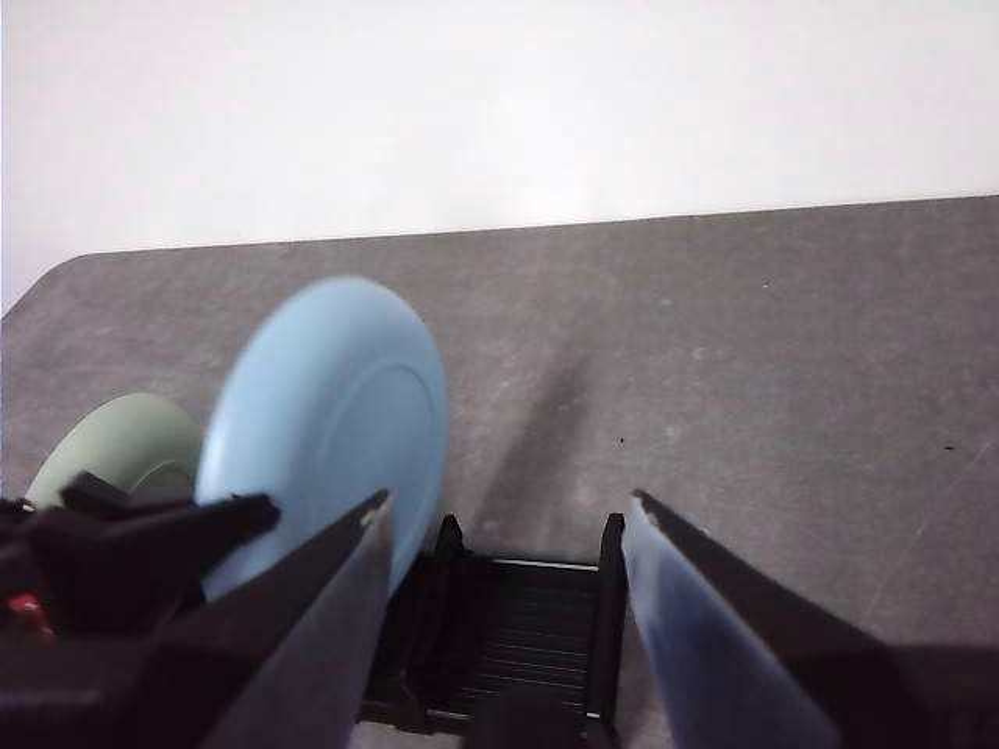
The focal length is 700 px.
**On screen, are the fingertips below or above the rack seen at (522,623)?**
Above

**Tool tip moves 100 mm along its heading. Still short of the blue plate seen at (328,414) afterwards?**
Yes

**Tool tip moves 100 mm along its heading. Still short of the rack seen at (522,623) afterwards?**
Yes

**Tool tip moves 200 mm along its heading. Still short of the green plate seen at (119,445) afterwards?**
Yes

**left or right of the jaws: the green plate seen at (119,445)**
Left

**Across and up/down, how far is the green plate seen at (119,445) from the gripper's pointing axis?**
Left: 231 mm / down: 119 mm

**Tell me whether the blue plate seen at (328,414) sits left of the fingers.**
Yes

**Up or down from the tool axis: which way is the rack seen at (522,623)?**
Down

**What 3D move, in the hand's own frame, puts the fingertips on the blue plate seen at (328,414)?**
Left: 83 mm / down: 62 mm / forward: 178 mm

